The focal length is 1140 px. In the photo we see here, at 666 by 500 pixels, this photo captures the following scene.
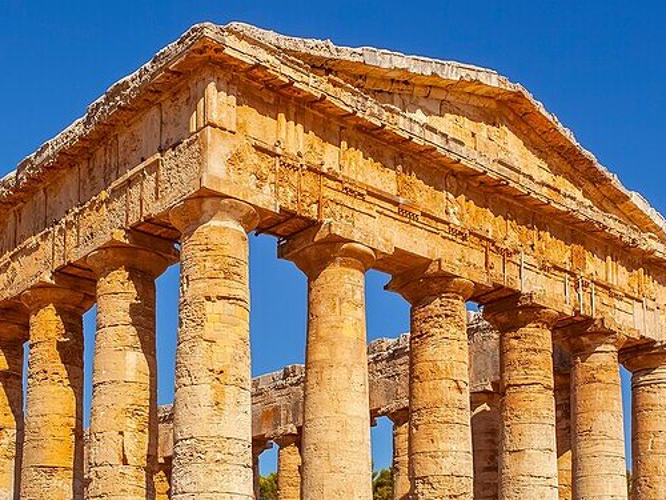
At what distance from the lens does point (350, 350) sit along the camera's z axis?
19088 mm

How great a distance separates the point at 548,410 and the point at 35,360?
33.3 ft

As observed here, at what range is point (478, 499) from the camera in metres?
28.5

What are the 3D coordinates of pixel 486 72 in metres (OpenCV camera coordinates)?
(2.98, -3.44, 22.45)

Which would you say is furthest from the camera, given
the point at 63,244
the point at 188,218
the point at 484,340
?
the point at 484,340

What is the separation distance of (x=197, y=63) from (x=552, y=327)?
1047cm

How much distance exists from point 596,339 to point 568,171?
374cm

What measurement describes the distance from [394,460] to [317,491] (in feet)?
36.3

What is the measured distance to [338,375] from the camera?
18770mm

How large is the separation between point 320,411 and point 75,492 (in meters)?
6.05

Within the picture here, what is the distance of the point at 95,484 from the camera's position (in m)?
18.4

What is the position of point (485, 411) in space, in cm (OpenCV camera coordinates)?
(389, 413, 2934)

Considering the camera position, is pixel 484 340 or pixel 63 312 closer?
pixel 63 312

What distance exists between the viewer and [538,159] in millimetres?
24567

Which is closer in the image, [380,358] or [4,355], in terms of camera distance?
[4,355]

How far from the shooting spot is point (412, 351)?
2156cm

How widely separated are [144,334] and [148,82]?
4351 mm

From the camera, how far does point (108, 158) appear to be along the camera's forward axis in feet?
65.7

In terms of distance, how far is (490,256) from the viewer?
22362mm

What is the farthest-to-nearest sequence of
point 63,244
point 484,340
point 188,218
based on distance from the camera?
point 484,340, point 63,244, point 188,218

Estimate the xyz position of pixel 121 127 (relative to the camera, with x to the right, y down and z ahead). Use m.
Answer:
(-3.66, -2.12, 19.64)

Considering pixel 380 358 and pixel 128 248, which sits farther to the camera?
pixel 380 358

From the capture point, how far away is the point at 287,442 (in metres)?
31.8
